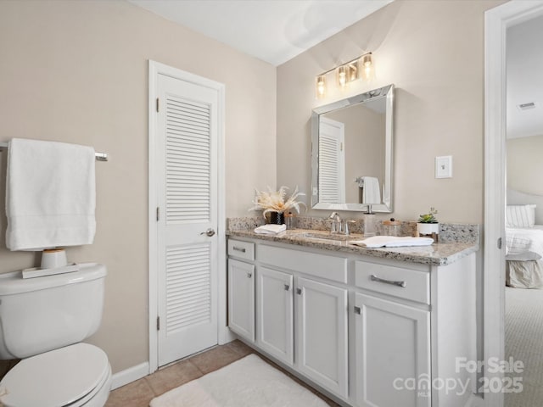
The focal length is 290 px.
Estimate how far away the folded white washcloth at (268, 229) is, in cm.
210.4
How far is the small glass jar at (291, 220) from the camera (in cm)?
251.6
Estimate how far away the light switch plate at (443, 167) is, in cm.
166.5
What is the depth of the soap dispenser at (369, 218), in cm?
190.9
